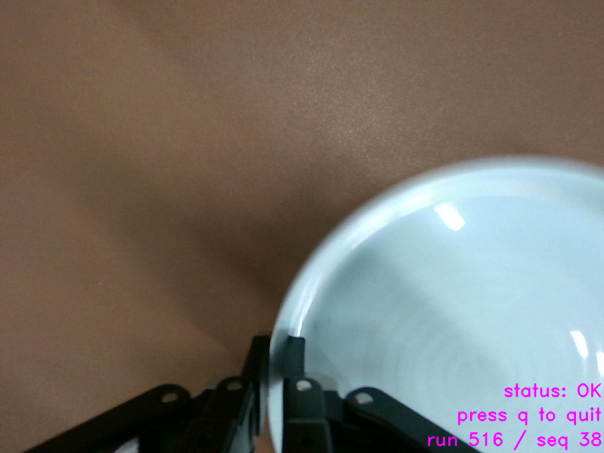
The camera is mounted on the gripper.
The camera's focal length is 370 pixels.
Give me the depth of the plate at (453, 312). The scene depth at the plate at (453, 312) is 14.1 cm.
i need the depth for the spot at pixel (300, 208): From where the picture was taken, the spot at pixel (300, 208) is about 15.4 cm away.
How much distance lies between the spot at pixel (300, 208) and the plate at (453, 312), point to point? A string stretched from the spot at pixel (300, 208) to the plate at (453, 312) would measure 7.4 cm.
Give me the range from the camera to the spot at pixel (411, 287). The picture puts the spot at pixel (411, 287) at a depth of 14.1 cm.
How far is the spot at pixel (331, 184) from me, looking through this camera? The scene depth at the spot at pixel (331, 184) is 15.1 cm.
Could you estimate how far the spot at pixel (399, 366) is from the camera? The scene depth at the spot at pixel (399, 366) is 14.7 cm.
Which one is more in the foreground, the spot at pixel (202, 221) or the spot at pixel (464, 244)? Of the spot at pixel (202, 221) and the spot at pixel (464, 244), nearest the camera position is the spot at pixel (464, 244).
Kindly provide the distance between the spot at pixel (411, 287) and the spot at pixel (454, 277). Going straight from the spot at pixel (411, 287) to the spot at pixel (454, 277) covers 1.7 cm.
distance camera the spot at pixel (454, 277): From the lens, the spot at pixel (454, 277) is about 13.9 cm away.
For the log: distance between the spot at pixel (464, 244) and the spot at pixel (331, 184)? The spot at pixel (464, 244) and the spot at pixel (331, 184) are 5.6 cm apart.
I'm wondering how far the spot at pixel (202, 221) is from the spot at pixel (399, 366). The Euclidean distance from the spot at pixel (399, 366) to the spot at pixel (202, 221) measures 10.2 cm.
